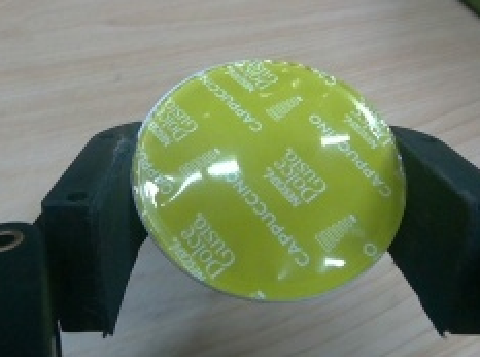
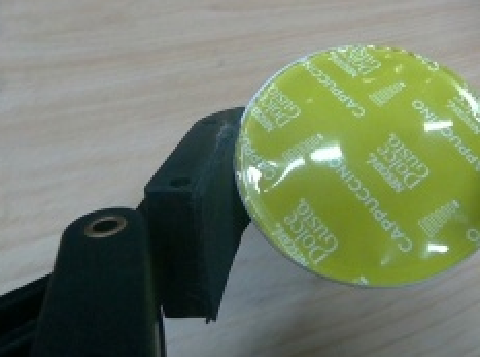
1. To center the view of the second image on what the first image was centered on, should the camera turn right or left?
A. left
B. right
B
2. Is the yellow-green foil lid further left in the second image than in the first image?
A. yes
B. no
B
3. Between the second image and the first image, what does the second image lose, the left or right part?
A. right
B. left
A
